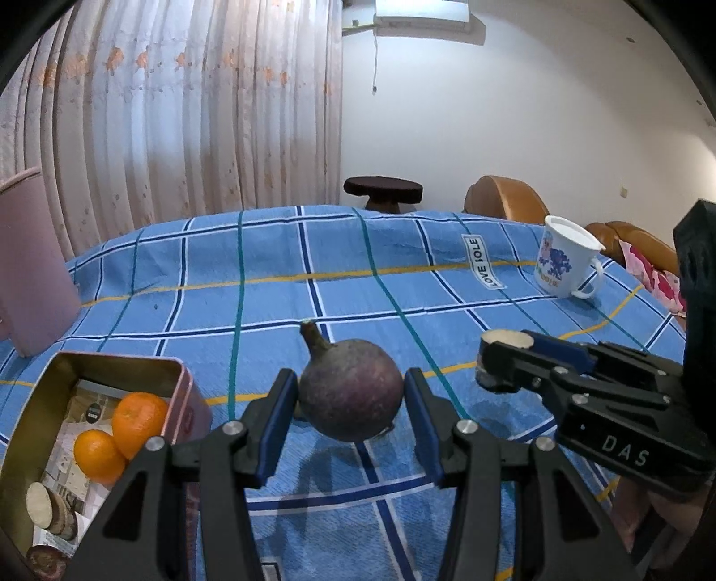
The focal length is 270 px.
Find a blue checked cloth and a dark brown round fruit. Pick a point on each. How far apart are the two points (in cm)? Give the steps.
Blue checked cloth: at (341, 511), depth ≈ 11.6 cm
Dark brown round fruit: at (351, 382), depth ≈ 10.4 cm
Difference across the image ≈ 8.0 cm
Depth difference = 11.6 - 10.4 = 1.2 cm
Straight-line distance = sqrt(difference across the image^2 + depth difference^2) = sqrt(8.0^2 + 1.2^2) = 8.1 cm
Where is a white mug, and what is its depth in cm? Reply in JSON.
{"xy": [568, 249], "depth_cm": 27.2}
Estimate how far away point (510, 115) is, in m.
1.625
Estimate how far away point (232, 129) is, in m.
1.015
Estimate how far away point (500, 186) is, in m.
1.157
